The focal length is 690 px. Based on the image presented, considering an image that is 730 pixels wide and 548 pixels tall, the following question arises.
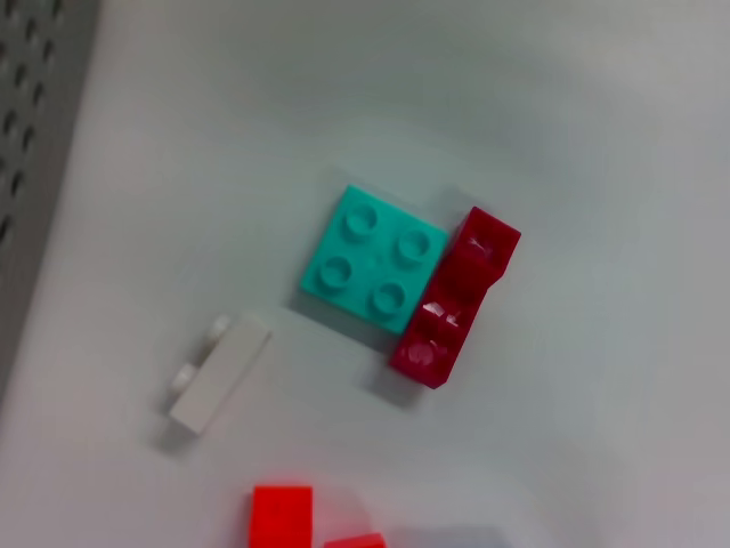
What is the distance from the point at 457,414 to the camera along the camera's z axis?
19.5cm

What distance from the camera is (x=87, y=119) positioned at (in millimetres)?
193

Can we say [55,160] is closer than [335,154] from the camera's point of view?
Yes

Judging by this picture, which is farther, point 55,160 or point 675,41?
point 675,41

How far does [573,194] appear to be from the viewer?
0.204 meters

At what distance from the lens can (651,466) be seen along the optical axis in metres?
0.198

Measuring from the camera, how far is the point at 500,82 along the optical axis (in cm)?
20.6

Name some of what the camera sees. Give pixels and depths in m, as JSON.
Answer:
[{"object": "dark red translucent brick", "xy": [453, 297], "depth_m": 0.190}, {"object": "small white brick", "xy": [219, 372], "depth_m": 0.177}, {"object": "teal square plate", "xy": [373, 258], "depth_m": 0.187}]

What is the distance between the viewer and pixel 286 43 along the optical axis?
0.201 meters

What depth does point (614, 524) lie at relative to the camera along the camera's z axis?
7.71 inches

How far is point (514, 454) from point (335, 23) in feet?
0.439

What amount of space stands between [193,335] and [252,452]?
0.036 meters

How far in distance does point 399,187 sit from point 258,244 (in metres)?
0.044

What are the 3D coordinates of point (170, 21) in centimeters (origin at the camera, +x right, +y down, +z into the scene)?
(-5.3, -7.3, 19.9)

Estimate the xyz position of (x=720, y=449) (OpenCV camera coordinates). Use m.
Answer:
(0.104, 0.049, 0.200)

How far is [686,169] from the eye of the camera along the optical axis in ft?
0.682

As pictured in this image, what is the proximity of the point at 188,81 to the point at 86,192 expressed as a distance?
0.138 ft
